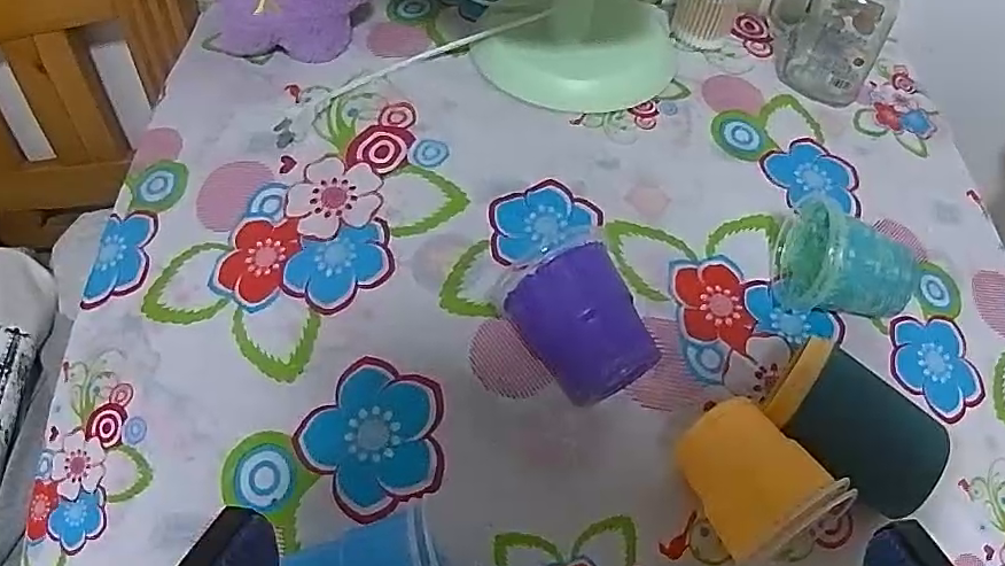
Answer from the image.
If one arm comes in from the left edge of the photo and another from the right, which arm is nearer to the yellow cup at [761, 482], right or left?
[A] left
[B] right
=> B
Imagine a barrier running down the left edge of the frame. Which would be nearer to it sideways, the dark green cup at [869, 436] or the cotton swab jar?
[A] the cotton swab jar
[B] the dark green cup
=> A
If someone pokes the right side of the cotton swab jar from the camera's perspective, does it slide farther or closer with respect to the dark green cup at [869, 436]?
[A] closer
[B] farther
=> B
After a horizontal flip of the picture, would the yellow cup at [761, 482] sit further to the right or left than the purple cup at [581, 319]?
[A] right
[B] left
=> B
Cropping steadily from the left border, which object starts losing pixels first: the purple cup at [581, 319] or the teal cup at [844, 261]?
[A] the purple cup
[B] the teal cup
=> A
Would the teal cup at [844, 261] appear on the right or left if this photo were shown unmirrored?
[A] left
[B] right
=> B
